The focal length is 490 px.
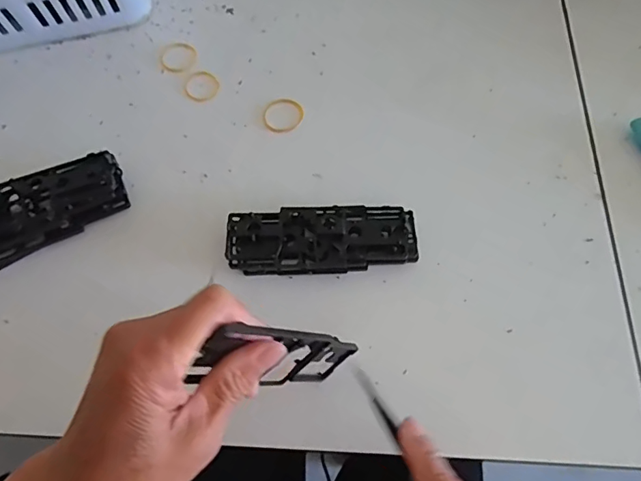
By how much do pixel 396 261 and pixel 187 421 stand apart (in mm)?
175

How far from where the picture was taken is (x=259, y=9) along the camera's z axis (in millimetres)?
450

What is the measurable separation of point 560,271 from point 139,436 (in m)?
0.282

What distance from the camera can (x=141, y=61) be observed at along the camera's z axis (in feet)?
1.382

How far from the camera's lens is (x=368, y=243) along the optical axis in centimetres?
33.2

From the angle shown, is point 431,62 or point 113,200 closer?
point 113,200

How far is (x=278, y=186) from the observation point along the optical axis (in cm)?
36.9

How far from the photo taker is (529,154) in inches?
14.95

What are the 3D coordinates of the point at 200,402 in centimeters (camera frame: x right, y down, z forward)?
(-5.2, 7.0, 21.5)

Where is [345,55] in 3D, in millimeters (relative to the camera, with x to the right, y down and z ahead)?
(21, -156, 419)

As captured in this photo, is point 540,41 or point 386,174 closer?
point 386,174

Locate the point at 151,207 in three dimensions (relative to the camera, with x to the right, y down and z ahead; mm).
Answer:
(-124, -24, 364)

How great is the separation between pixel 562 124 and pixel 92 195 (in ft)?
1.167

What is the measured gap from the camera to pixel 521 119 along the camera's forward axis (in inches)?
15.43

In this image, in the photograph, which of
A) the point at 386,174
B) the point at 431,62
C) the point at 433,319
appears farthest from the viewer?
the point at 431,62

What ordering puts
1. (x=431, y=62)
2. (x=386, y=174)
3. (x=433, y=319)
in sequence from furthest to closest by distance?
(x=431, y=62), (x=386, y=174), (x=433, y=319)

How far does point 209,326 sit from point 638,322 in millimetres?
284

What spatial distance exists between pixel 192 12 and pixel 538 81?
30.7 cm

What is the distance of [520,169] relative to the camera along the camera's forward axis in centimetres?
37.5

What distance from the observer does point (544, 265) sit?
0.342 meters

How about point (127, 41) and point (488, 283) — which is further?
point (127, 41)

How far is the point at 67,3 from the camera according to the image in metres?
0.398

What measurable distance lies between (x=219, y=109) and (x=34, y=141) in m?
0.149
